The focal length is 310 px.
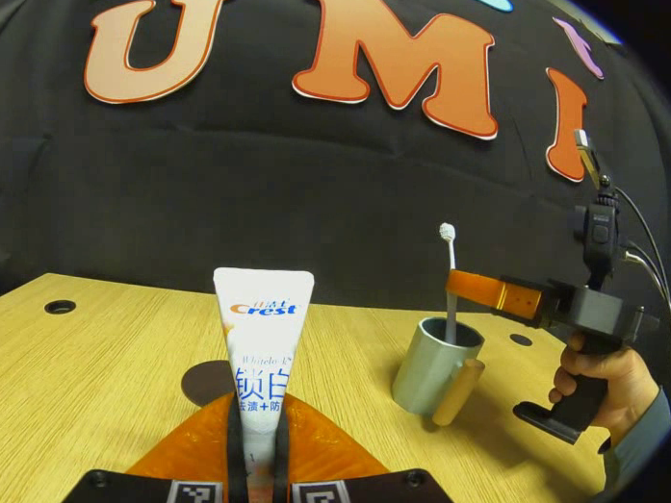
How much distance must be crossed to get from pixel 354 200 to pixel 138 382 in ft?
1.59

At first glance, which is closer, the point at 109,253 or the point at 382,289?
the point at 109,253

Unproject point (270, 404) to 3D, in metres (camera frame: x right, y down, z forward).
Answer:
(-0.022, 0.065, 0.100)

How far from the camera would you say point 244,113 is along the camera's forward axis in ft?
1.55

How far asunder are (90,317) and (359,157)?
1.806ft

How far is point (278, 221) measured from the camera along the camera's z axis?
556mm

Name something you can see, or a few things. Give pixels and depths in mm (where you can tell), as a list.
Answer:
- wooden desk (9,402)
- wooden handle (457,390): 270 mm
- toothbrush (451,308)
- dark round coaster (209,382)
- toothpaste (263,342): 104 mm

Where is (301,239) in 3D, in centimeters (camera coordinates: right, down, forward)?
(-6.3, -2.5, 57.8)

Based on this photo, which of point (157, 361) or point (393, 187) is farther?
point (393, 187)

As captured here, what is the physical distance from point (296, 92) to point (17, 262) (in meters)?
0.74

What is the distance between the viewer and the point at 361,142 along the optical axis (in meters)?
0.54

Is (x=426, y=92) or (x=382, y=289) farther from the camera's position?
(x=382, y=289)

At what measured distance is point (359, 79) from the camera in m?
0.49

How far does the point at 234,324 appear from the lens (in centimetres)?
10.4

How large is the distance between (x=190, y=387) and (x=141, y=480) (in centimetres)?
26.2

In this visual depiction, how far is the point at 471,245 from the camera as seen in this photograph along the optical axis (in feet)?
2.21

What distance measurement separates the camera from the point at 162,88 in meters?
0.41

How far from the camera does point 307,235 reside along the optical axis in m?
0.58
